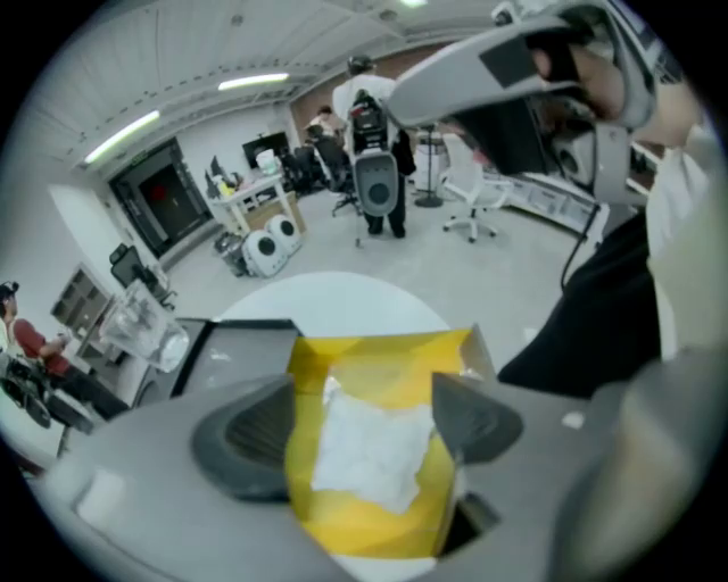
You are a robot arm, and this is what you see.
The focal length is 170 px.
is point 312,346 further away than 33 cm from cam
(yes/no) no
